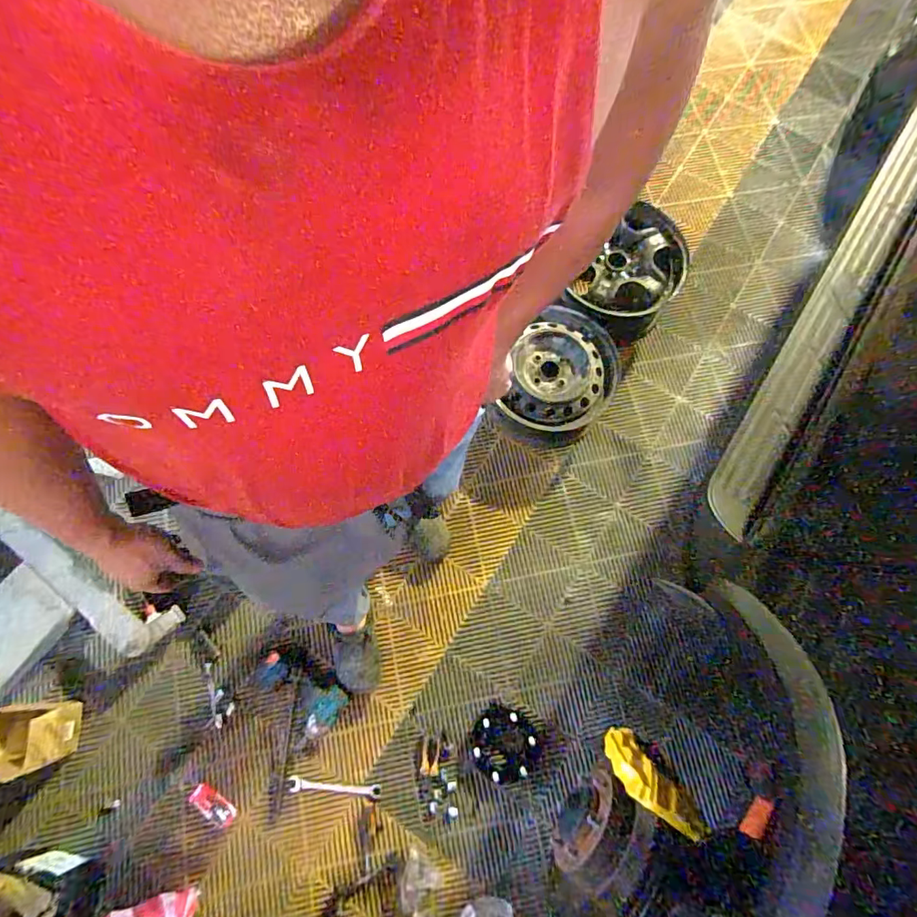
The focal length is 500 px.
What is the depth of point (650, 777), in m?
0.869
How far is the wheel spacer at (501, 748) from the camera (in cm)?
125.5
